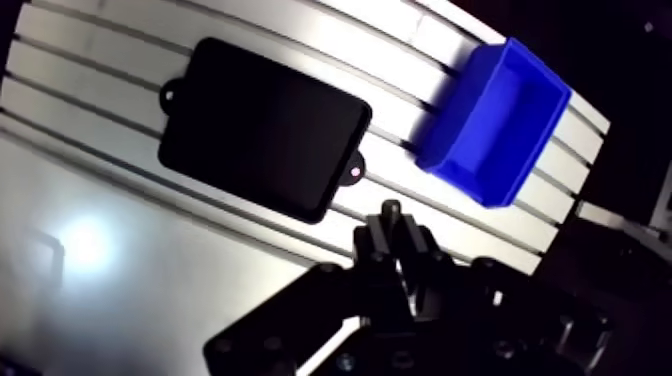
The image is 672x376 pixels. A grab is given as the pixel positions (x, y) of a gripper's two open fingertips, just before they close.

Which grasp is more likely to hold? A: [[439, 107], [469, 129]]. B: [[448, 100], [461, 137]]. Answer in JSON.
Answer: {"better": "A", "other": "off_balance"}

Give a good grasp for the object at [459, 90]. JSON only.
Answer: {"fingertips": [[473, 37], [493, 91]]}

